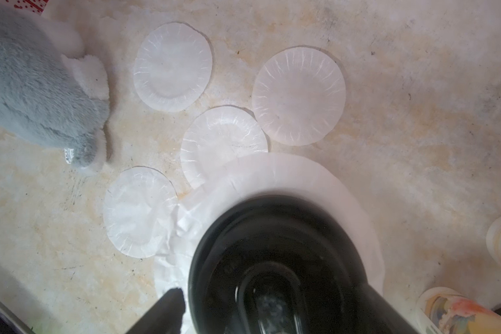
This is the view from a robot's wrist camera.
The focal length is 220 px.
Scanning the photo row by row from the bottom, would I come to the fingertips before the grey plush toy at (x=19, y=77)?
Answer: Yes.
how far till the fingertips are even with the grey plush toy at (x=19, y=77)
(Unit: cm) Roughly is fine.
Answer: Around 18cm.
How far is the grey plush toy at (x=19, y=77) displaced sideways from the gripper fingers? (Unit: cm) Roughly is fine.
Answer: 26cm to the left.
